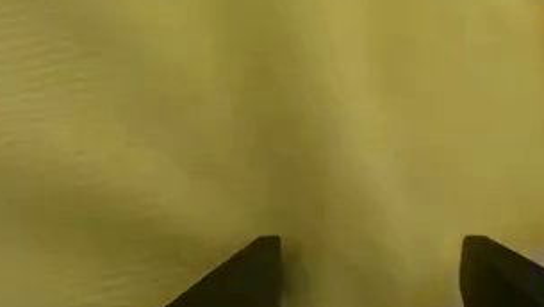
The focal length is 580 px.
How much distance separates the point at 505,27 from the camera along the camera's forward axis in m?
0.13

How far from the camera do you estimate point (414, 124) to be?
12.6 cm

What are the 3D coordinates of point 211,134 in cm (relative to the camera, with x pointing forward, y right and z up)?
(11.5, -1.1, 0.4)

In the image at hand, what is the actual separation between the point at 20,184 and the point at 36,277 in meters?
0.02

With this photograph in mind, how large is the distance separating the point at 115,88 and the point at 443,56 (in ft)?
0.23

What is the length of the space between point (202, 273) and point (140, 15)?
51 mm

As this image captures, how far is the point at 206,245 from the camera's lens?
0.372 feet

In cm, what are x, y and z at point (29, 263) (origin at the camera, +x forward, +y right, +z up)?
(10.6, -4.2, -1.9)

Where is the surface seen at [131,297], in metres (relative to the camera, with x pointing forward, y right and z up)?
(0.109, -0.026, -0.026)

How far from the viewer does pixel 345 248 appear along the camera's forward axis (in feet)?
0.39

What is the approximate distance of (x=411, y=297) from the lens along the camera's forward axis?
0.396ft

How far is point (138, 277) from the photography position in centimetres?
11.0

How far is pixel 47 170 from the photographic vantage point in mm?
108

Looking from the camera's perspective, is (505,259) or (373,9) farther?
(373,9)

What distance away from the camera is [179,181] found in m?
0.11

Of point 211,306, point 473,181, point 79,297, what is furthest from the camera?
point 473,181

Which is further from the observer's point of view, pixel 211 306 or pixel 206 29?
pixel 206 29

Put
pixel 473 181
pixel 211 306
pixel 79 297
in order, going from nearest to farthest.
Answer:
1. pixel 211 306
2. pixel 79 297
3. pixel 473 181

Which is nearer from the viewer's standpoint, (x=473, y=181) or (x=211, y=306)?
(x=211, y=306)

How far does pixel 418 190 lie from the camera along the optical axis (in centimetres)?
12.4

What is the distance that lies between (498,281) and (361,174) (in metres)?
0.04
